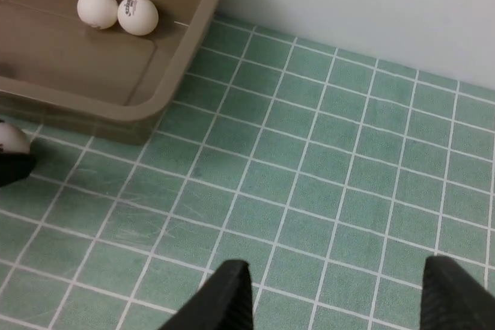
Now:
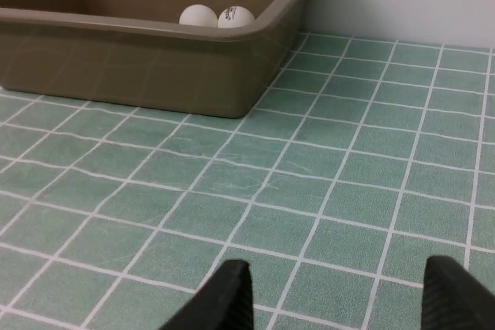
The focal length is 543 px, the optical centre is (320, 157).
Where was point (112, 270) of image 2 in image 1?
[39, 326]
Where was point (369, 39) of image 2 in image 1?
[269, 33]
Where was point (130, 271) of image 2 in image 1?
[54, 326]
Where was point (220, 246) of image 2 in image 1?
[125, 302]
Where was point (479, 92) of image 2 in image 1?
[357, 121]
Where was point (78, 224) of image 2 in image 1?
[5, 276]
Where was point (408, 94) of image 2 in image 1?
[296, 119]
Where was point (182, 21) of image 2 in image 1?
[81, 12]
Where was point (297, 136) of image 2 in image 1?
[193, 172]
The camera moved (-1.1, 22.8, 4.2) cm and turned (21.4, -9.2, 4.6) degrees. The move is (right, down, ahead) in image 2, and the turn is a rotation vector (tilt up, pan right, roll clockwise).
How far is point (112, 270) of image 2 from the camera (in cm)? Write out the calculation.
Same point in image 1: (39, 326)
Lens distortion: small
Corrected for the turn = (39, 326) rotated by (-21.4, 9.2, -4.6) degrees = (120, 591)
Shift in y = 591 - 270 = 321 px
Pixels from centre = 591 - 157 = 434 px
Depth = (focal length * move down - pixels from centre * move ahead) / shift = (543 * 22.8 - 434 * 4.2) / 321 = (12380.4 - 1822.8) / 321 = 10557.6 / 321 = 32.9 cm
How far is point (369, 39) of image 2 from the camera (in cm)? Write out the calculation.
Same point in image 1: (269, 33)
Lens distortion: small
Corrected for the turn = (269, 33) rotated by (-21.4, 9.2, -4.6) degrees = (356, 240)
Shift in y = 240 - 39 = 201 px
Pixels from centre = 240 - 157 = 83 px
Depth = (focal length * move down - pixels from centre * move ahead) / shift = (543 * 22.8 - 83 * 4.2) / 201 = (12380.4 - 348.6) / 201 = 12031.8 / 201 = 59.9 cm
